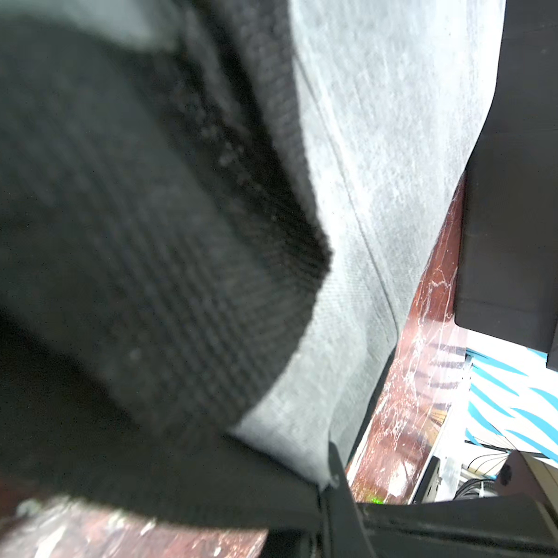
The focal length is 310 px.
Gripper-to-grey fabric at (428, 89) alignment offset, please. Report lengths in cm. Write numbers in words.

four centimetres to the right, then nine centimetres up

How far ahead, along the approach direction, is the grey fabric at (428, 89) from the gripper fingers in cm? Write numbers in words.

seven centimetres

